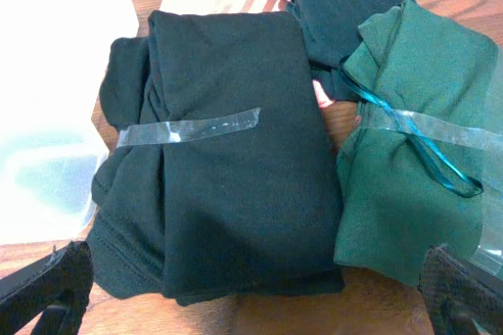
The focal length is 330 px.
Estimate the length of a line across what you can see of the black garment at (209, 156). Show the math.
Real span ≈ 13.3 cm
Edge pixels: (109, 158), (331, 155)
Apparent span = √((331 - 109)² + (158 - 155)²) = 222 px
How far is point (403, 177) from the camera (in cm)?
16.3
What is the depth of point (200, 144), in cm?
18.8
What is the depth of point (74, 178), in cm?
23.8
